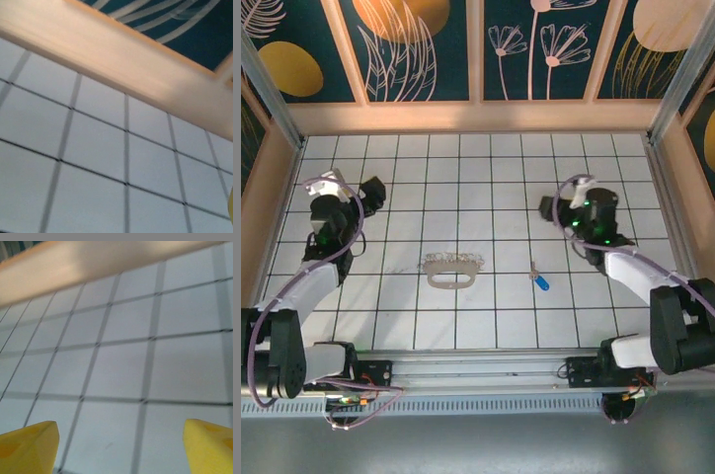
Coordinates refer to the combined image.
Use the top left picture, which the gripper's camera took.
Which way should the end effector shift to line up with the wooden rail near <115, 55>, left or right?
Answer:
Right.
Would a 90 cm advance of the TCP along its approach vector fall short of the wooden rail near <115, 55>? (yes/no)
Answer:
No.
